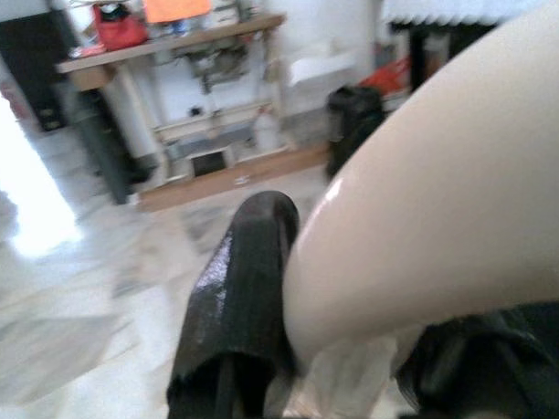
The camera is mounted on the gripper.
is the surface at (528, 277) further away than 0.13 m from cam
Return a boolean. False
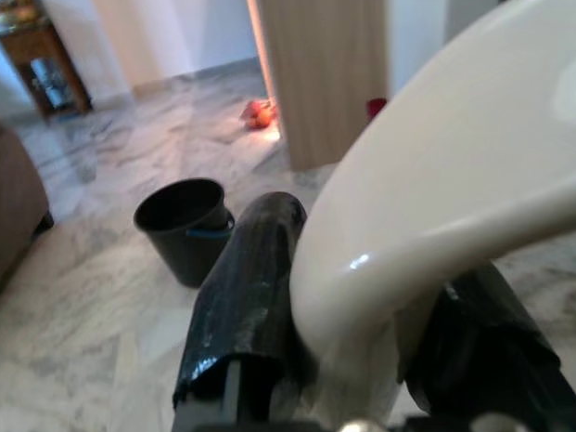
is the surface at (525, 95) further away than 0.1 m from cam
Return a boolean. False
